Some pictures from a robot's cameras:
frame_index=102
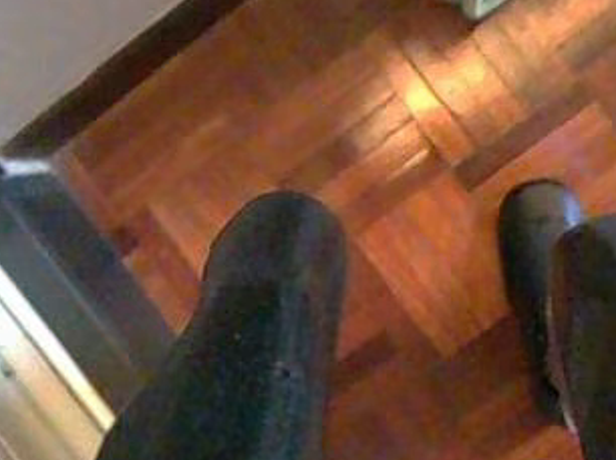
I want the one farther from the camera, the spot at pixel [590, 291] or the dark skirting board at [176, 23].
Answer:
The dark skirting board at [176, 23].
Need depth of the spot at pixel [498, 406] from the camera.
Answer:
68.0 centimeters.
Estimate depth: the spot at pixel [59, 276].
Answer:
65.3 centimeters.
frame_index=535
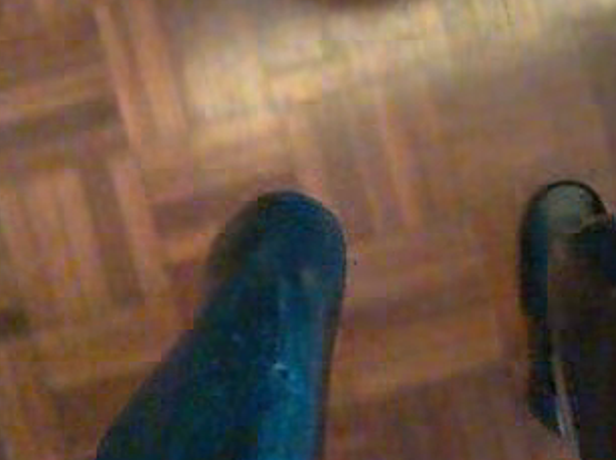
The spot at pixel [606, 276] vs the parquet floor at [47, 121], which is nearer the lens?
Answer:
The spot at pixel [606, 276].
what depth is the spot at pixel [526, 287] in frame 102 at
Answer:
64.4 centimeters.
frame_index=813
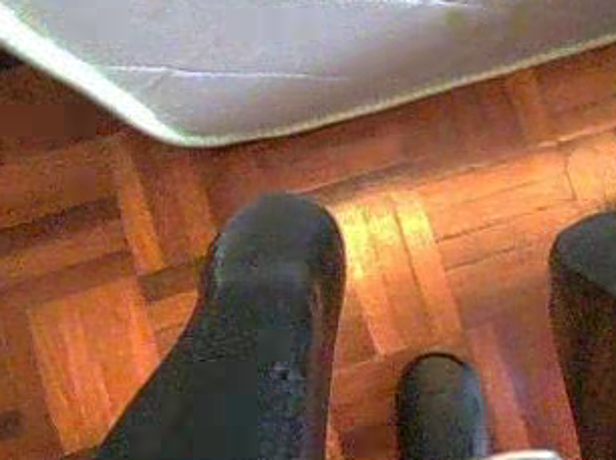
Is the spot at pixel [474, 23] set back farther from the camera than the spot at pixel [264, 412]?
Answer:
Yes.
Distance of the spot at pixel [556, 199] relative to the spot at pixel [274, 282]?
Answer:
61.3 centimeters.
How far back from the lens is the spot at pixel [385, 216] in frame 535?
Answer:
64.8 centimeters.
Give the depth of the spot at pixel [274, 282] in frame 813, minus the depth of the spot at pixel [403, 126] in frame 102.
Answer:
-58.0 centimeters.
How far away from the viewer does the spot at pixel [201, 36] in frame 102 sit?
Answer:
67.3 centimeters.
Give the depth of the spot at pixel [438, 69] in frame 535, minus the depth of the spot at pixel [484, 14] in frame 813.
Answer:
12.6 centimeters.
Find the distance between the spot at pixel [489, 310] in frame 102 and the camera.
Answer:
66.9 centimeters.
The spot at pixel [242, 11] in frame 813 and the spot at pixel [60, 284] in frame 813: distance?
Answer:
37.7 centimeters.
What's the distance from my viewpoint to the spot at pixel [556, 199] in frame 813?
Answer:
65.5 centimeters.
